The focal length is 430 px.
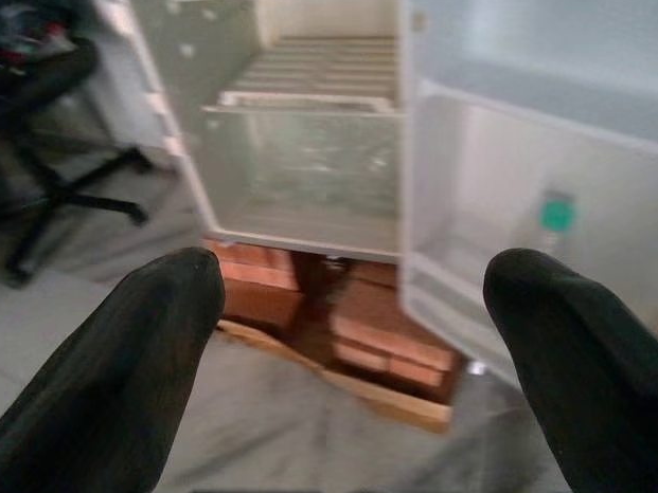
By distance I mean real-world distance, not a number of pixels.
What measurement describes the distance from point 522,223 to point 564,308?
16.85 inches

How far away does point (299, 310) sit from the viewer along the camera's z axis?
90.9 centimetres

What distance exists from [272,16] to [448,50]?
55.6 cm

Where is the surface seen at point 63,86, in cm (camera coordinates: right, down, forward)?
(-62.2, -37.5, 100.3)

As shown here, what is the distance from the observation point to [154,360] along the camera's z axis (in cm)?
6.8

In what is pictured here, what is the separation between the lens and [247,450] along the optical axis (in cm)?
78.3

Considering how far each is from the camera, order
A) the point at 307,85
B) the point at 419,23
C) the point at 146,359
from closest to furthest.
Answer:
the point at 146,359 < the point at 419,23 < the point at 307,85

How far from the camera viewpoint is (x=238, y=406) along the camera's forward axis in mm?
837

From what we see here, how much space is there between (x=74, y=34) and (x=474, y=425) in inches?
50.64

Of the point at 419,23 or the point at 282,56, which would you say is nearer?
the point at 419,23

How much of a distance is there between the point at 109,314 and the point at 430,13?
0.376 m

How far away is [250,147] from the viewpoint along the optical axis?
818 millimetres

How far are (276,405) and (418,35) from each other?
69.5 cm

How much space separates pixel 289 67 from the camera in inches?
28.92

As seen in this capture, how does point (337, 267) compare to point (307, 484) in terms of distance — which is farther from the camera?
point (337, 267)

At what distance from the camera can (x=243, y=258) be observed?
2.958 feet

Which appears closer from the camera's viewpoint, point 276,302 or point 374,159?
point 374,159

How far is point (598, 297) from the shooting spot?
0.071 m

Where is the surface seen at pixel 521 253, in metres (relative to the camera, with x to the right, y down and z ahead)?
(0.043, 0.002, 0.097)

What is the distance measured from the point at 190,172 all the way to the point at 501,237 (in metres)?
0.514

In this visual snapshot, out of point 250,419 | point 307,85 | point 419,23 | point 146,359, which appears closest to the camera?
point 146,359

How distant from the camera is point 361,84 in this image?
0.653 metres

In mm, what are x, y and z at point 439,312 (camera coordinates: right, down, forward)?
(137, 82, 538)
